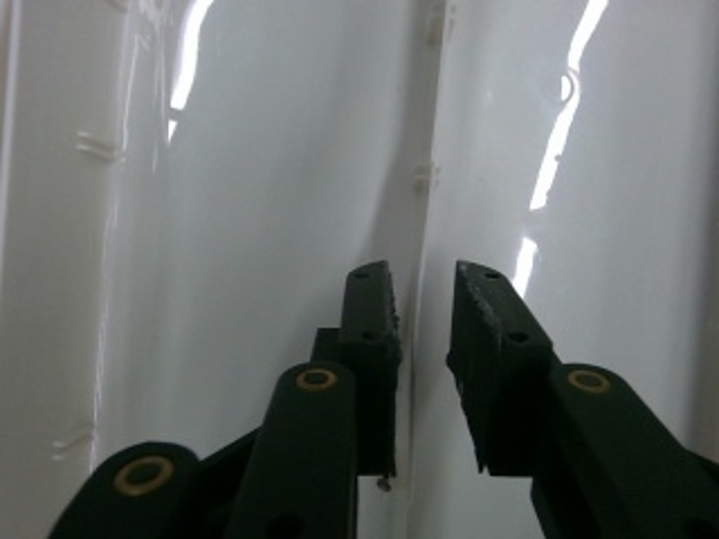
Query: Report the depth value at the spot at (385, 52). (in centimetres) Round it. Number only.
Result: 13
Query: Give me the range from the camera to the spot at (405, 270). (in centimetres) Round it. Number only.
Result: 12
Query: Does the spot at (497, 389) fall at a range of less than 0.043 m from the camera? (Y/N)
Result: N
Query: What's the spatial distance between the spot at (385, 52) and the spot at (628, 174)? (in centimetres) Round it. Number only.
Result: 7
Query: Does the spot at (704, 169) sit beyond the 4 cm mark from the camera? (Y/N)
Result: Y
